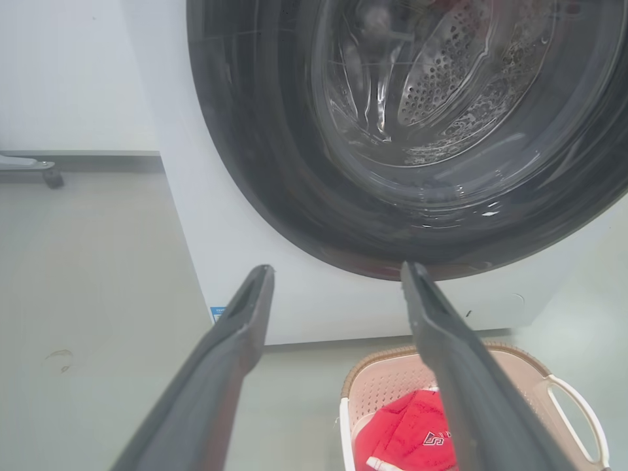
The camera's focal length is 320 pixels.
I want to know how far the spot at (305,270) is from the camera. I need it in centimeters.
approximately 45.1 cm
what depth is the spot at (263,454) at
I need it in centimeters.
approximately 45.4 cm
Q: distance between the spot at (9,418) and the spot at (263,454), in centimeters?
approximately 39.7 cm
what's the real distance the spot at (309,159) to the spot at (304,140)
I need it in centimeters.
approximately 1.9 cm
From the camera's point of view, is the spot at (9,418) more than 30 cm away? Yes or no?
yes
